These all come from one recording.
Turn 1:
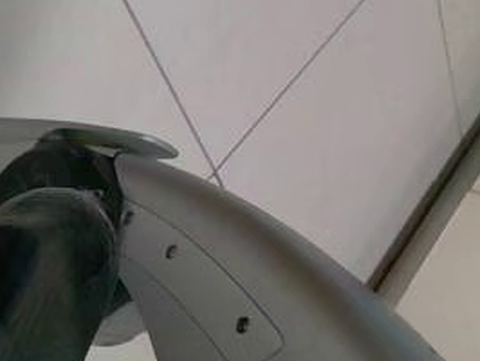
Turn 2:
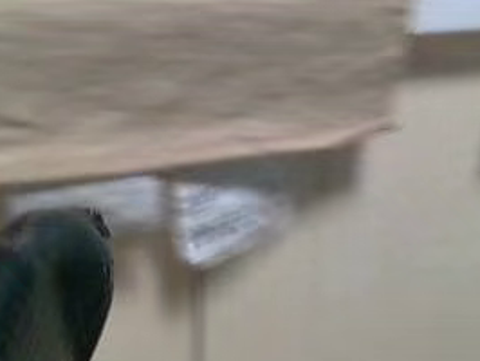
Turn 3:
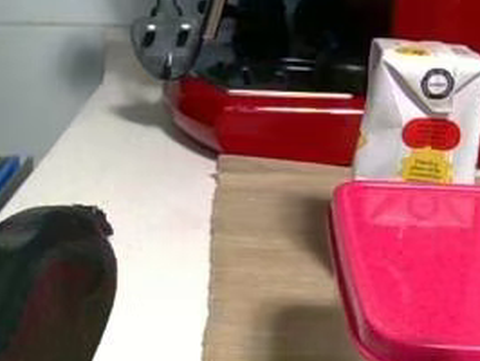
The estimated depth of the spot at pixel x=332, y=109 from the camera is 44.0 cm.
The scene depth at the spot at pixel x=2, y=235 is 8.4 cm.
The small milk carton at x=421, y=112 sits 27.5 cm from the camera.
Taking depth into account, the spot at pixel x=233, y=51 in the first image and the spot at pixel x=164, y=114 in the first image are 11.3 cm apart.
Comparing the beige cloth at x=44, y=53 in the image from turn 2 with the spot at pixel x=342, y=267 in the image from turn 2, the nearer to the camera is the beige cloth at x=44, y=53 in the image from turn 2.
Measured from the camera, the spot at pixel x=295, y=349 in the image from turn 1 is 19.8 cm away.
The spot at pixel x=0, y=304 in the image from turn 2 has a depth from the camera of 7.0 cm.
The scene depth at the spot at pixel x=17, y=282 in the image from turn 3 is 7.4 cm.
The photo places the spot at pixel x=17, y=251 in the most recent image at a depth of 7.9 cm.
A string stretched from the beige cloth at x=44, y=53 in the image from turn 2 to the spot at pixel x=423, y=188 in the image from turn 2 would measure 25.2 cm.
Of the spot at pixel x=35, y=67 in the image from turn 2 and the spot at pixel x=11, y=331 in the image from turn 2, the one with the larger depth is the spot at pixel x=35, y=67 in the image from turn 2.
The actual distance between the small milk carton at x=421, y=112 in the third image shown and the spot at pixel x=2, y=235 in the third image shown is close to 21.7 cm.
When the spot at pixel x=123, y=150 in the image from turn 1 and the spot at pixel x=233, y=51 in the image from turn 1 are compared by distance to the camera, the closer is the spot at pixel x=123, y=150 in the image from turn 1.
